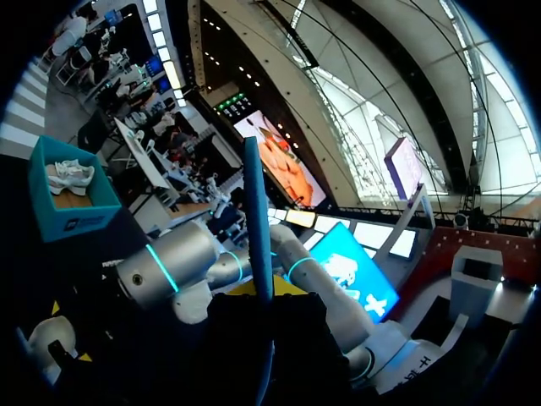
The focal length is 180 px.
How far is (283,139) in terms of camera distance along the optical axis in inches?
249.42

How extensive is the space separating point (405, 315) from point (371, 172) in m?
4.360

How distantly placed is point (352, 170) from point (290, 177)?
2.220m

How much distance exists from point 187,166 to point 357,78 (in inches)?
200.76

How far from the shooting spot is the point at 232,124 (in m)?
6.285

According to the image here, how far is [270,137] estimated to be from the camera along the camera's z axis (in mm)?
6316

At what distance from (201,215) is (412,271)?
14.656 ft

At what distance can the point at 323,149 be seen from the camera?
5.647m

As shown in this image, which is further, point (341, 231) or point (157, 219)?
point (157, 219)

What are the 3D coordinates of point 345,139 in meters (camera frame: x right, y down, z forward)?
(2.400, -2.112, 4.982)

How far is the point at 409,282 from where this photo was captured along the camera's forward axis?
1.691 meters

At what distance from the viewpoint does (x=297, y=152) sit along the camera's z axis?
6.308 meters

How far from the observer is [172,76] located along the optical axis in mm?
5095

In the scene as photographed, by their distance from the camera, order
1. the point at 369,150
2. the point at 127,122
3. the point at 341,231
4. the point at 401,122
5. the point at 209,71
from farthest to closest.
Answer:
the point at 209,71, the point at 369,150, the point at 401,122, the point at 127,122, the point at 341,231

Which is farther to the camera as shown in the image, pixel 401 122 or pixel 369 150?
pixel 369 150

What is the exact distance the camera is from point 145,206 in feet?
6.931

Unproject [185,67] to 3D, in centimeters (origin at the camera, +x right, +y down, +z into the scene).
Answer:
(-359.7, -604.0, 531.6)

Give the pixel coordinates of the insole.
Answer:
(258, 229)
